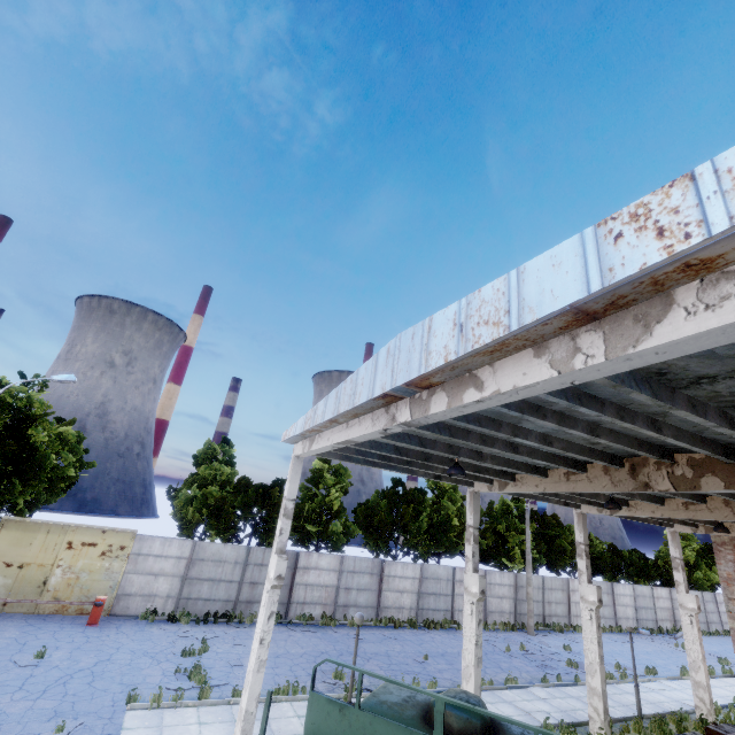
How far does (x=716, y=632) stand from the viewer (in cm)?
3709

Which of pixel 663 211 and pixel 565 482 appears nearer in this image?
pixel 663 211

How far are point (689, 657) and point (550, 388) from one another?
22424 millimetres

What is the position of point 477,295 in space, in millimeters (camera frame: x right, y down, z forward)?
(1296, -848, 4344)

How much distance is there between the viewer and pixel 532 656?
2153cm

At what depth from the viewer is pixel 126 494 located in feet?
240

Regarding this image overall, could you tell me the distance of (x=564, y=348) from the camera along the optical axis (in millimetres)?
3512

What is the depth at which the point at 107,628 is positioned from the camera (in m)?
16.6

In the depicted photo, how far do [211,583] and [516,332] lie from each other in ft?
75.8

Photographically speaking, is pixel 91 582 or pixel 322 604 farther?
pixel 322 604

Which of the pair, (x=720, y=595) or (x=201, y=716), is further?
(x=720, y=595)

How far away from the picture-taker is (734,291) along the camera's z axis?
2432 millimetres

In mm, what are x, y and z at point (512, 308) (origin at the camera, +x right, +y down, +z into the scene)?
(1473, -600, 3727)

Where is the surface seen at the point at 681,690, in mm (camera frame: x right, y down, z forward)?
(16600, 17085, 19422)

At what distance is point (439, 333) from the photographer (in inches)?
192

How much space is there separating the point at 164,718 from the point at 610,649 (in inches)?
1143

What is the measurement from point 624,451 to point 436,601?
22.3 metres

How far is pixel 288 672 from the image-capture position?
14.9 metres

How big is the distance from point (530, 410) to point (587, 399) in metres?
1.12

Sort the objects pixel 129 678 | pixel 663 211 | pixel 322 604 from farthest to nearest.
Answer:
pixel 322 604 → pixel 129 678 → pixel 663 211

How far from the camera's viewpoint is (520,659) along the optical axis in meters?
20.7

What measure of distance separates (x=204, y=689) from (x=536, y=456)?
13.0 metres

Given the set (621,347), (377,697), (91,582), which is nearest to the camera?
(621,347)
